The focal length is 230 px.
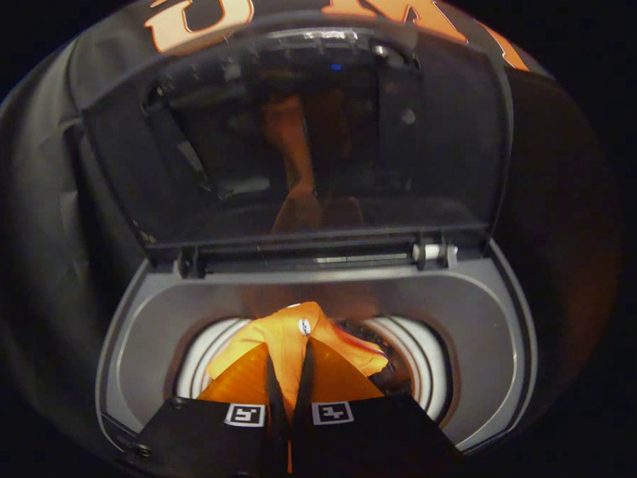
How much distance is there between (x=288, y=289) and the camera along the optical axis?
0.178 meters

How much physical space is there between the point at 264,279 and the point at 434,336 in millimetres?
175

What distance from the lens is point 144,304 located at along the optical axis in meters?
0.147

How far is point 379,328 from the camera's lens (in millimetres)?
210

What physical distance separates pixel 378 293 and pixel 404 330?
0.065m

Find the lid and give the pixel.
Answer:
[453,140]

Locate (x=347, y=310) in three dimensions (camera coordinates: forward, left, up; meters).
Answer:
(0.203, -0.028, -0.075)

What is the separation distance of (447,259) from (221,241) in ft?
0.613

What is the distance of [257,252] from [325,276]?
0.198 feet

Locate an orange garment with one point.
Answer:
[284, 333]

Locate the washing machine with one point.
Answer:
[490,319]

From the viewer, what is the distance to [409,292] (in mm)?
181

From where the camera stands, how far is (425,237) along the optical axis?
0.567ft

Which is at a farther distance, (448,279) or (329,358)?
(448,279)

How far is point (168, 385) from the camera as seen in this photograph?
5.40 inches

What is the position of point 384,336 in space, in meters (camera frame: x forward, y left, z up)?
(0.205, -0.069, -0.111)

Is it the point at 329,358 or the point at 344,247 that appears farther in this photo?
the point at 344,247

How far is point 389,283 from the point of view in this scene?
0.567ft

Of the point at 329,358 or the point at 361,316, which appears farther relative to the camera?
the point at 361,316

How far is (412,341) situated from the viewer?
0.189 m
